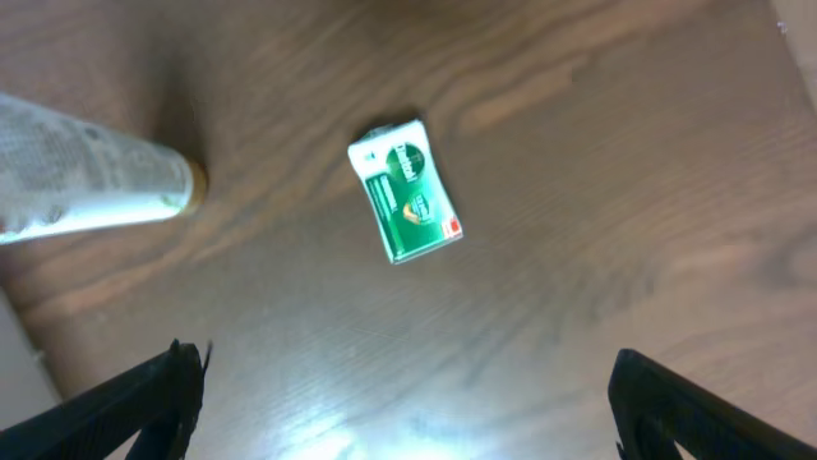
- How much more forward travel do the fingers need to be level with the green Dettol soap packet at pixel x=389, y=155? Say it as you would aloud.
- eight inches
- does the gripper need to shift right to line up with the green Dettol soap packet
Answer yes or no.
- no
